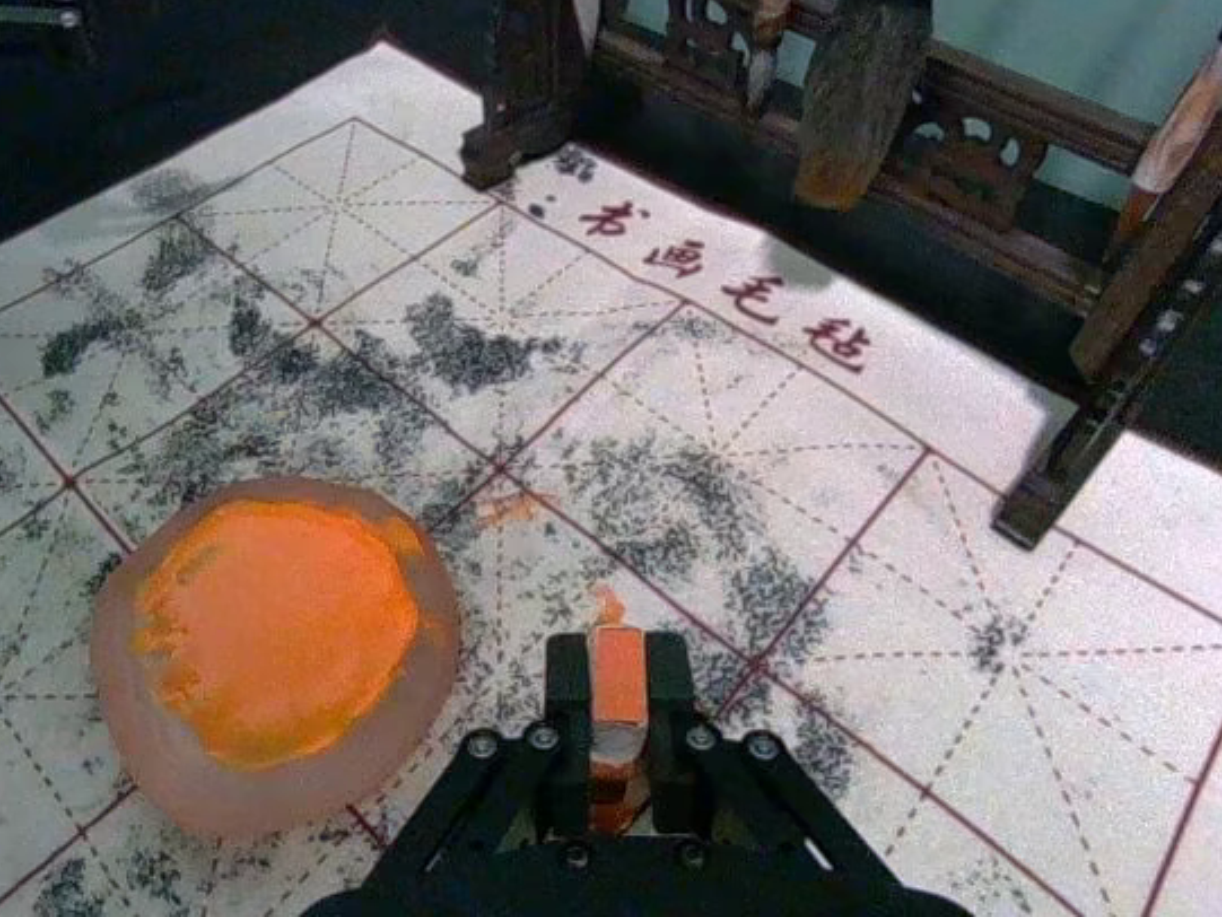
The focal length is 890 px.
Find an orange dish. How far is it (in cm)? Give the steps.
Position in the image: (274, 640)
Endpoints: (113, 734), (443, 569)
Size in pixels = sqrt((443 - 113)**2 + (734 - 569)**2) = 369 px
Real size ~ 9.1 cm
Distance from the camera = focal length * real size / size in pixels = 890 * 9.1 / 369 = 21.9 cm
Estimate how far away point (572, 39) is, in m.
0.351
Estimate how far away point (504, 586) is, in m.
0.261
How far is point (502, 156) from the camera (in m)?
0.380
